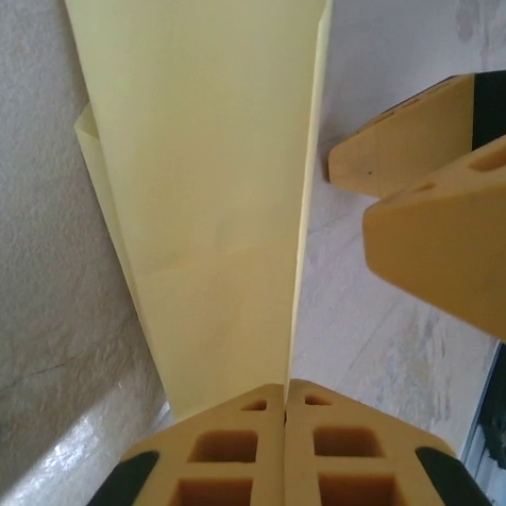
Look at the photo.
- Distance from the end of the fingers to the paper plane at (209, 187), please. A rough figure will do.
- 0.06 meters.
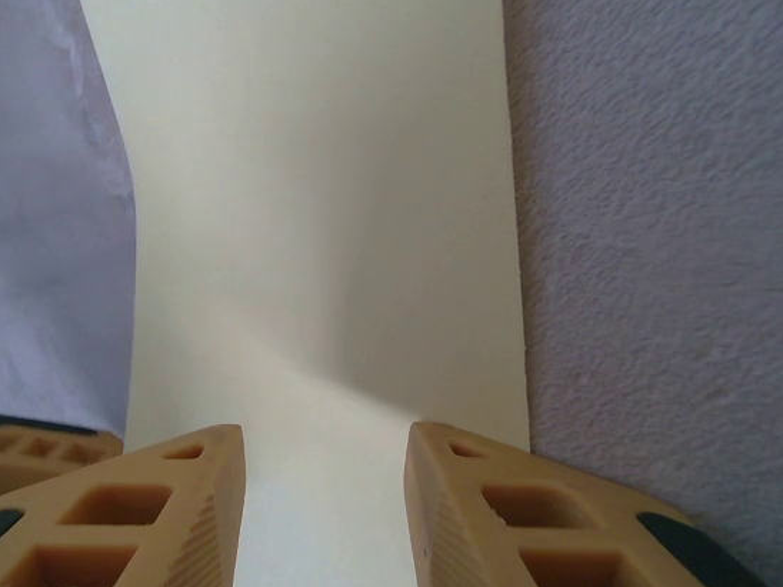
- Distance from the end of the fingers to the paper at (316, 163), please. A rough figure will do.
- 0.05 meters.
